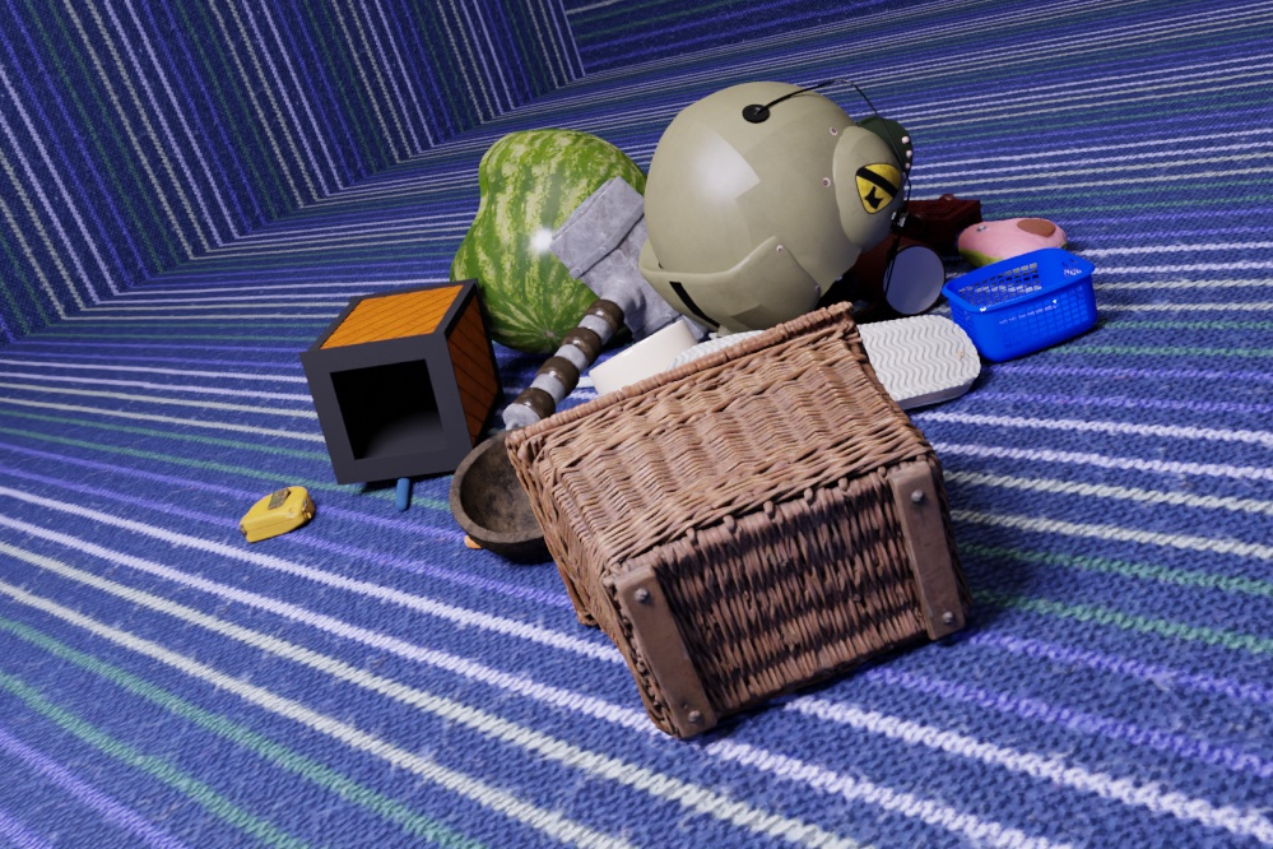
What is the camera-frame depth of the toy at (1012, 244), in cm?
116.0
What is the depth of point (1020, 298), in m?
0.98
